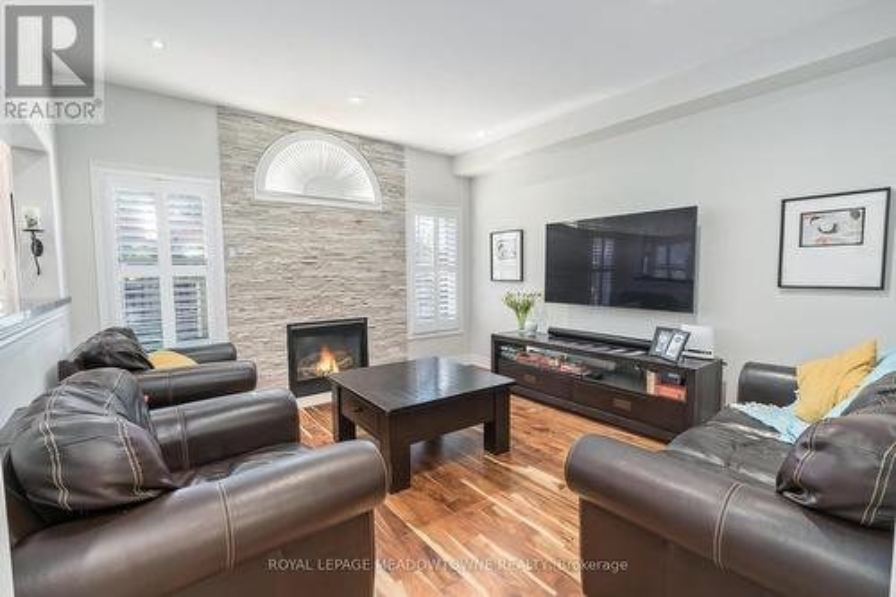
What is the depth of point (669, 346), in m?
3.000
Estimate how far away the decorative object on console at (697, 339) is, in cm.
296.9
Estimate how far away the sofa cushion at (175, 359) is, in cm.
256.2
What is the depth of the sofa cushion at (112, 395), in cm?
134.3
